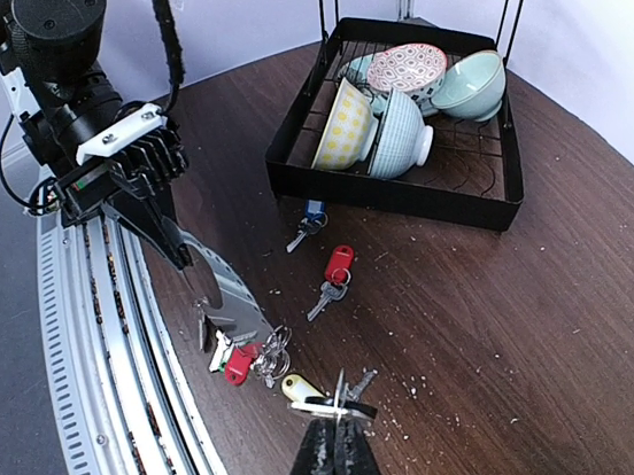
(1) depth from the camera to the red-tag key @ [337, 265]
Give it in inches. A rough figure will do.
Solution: Maybe 16 in.
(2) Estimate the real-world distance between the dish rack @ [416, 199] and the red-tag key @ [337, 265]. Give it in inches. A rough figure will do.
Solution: Looks like 4 in.
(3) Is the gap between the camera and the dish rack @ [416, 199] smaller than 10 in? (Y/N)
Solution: N
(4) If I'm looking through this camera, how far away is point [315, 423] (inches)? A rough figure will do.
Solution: Looks like 3 in.
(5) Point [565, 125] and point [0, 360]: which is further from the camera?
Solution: Point [565, 125].
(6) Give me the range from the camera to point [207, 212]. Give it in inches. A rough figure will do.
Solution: I'd estimate 19 in.
